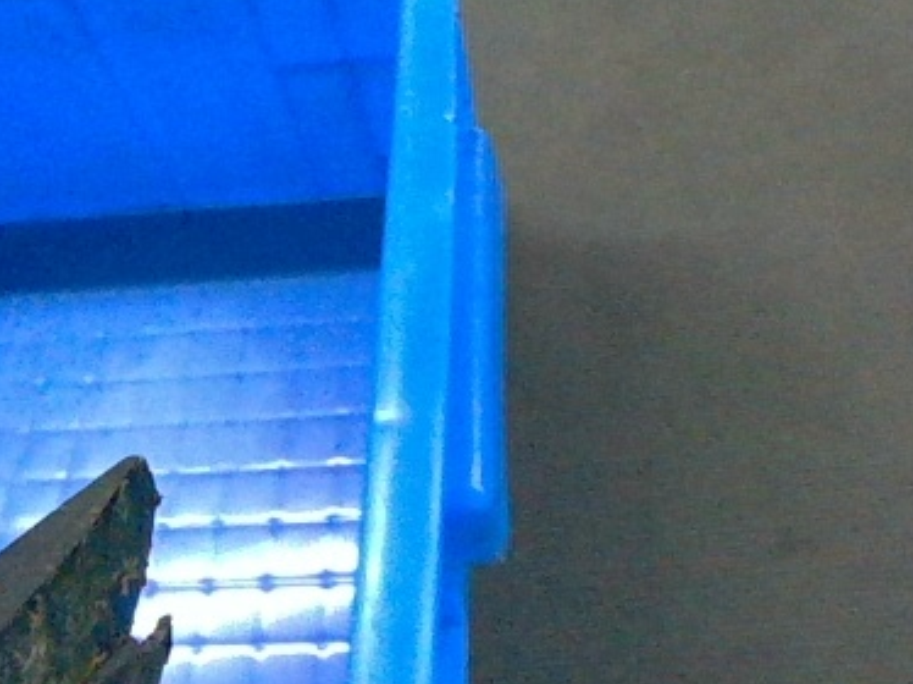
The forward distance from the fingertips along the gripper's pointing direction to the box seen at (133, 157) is 29 cm.
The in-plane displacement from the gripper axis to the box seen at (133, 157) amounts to 15 cm to the left and 9 cm down.
